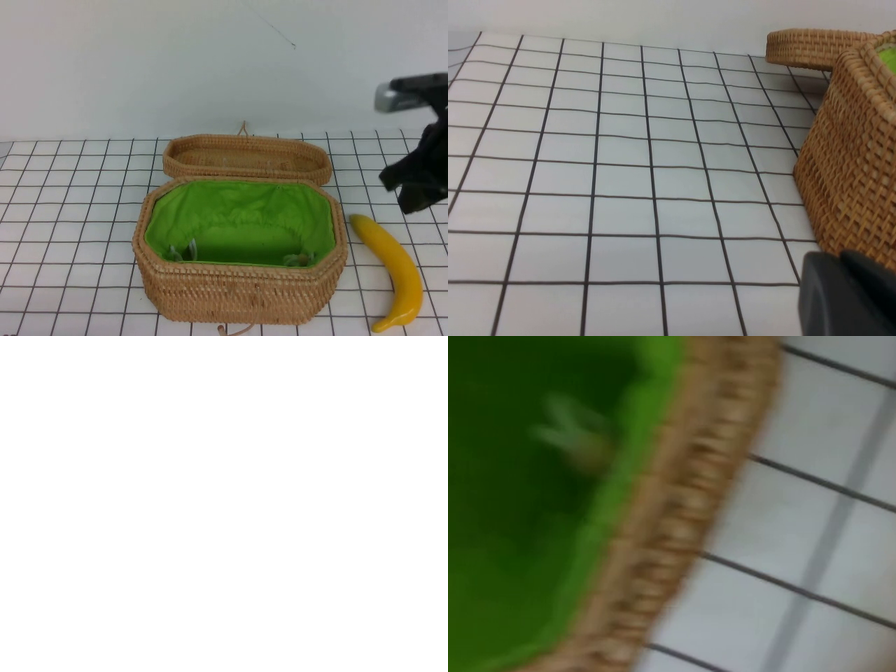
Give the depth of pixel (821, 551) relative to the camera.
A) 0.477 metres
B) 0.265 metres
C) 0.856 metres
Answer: B
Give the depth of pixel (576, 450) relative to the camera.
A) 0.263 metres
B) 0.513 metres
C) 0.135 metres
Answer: A
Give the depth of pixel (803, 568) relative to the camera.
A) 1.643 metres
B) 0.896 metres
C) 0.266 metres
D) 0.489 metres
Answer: C
